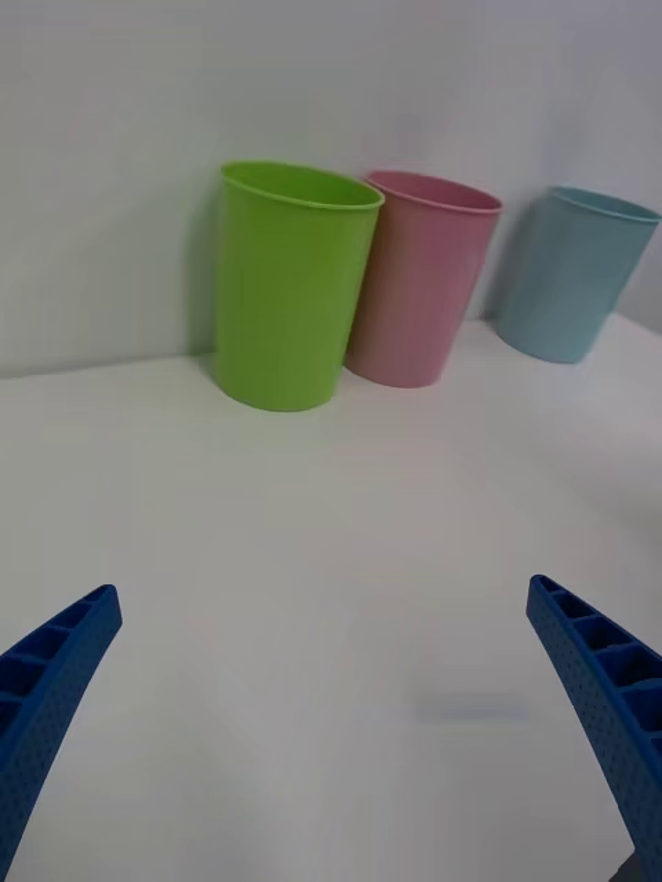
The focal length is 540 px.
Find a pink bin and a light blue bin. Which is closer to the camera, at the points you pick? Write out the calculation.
Pink bin: at (426, 255), depth ≈ 58.7 cm
Light blue bin: at (578, 258), depth ≈ 75.5 cm
Compare the depths: 58.7 < 75.5
Closer to the camera: pink bin
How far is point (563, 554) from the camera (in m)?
0.475
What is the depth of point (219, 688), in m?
0.328
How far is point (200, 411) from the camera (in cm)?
57.5
